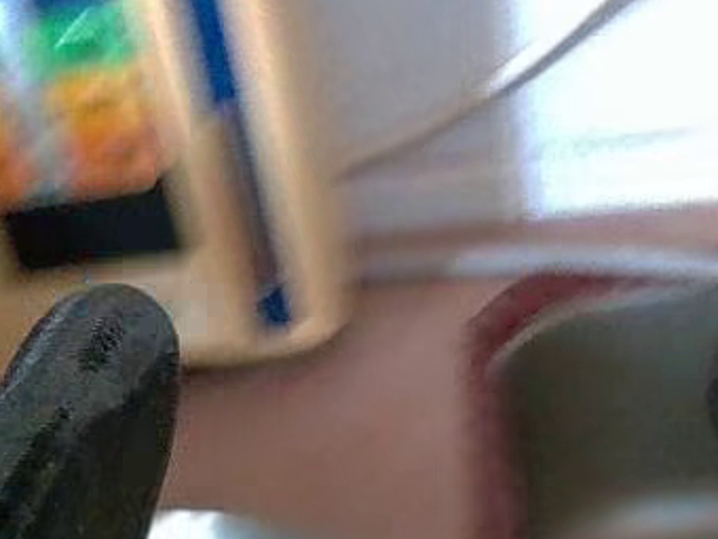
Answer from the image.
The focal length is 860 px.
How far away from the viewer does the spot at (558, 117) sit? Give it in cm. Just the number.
46.1

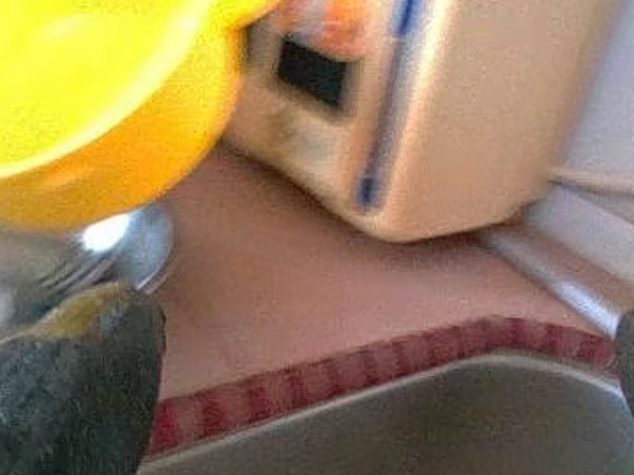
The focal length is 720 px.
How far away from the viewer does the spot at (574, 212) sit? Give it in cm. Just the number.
44.8

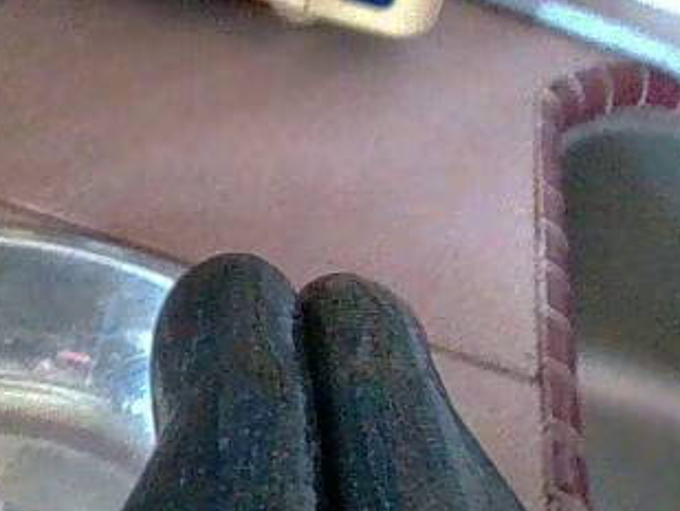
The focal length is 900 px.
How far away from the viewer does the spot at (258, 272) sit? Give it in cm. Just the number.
9.5

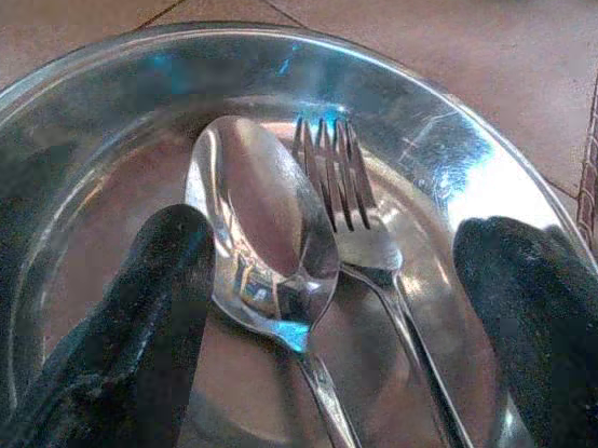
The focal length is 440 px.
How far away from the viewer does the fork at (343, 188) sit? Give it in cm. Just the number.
14.7

